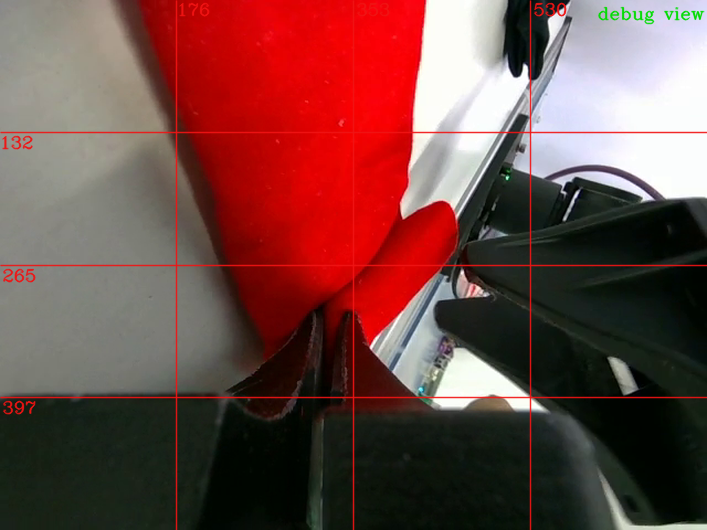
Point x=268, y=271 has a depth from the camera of 10.5 cm.
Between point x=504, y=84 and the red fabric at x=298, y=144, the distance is 27.8 cm.
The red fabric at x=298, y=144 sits 9.1 cm from the camera.
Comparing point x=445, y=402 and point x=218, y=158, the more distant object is point x=445, y=402.
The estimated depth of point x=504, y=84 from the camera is 31.6 cm.
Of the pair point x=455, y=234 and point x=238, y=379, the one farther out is point x=455, y=234.
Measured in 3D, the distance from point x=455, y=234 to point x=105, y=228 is 13.4 cm.
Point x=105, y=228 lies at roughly 6.6 cm from the camera.
